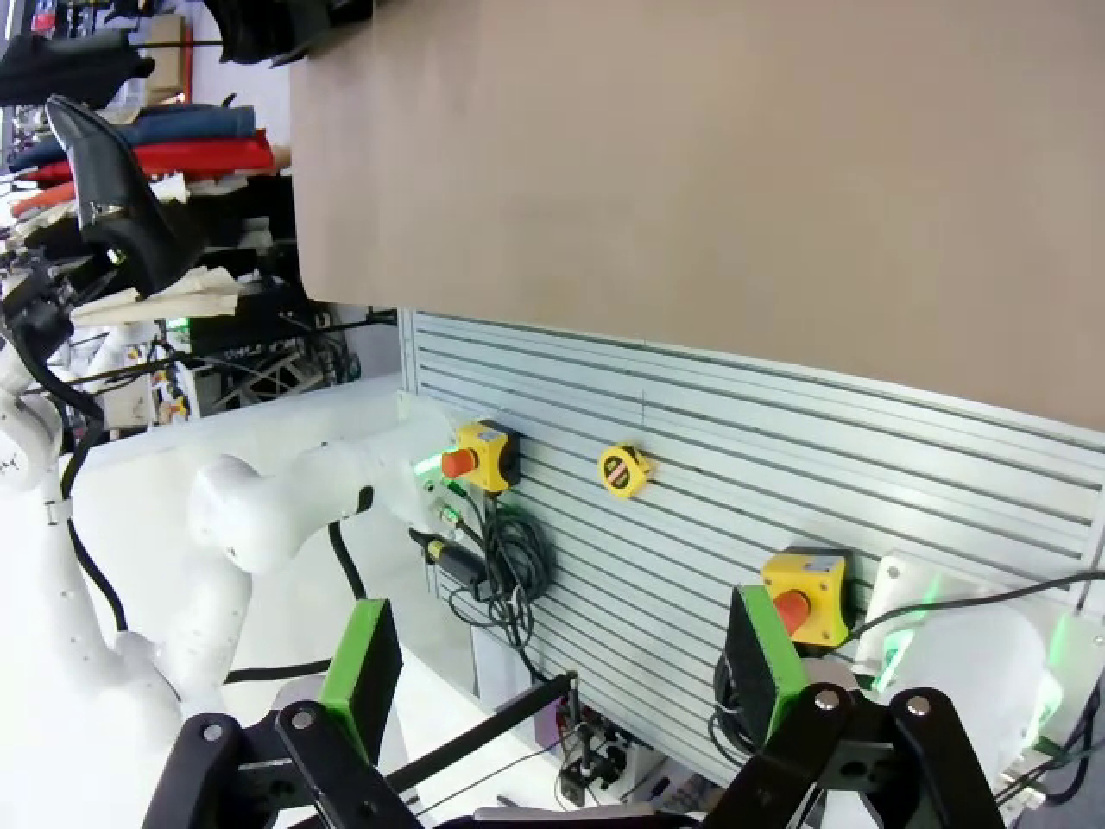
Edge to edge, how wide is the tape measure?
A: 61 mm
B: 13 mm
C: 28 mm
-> A: 61 mm
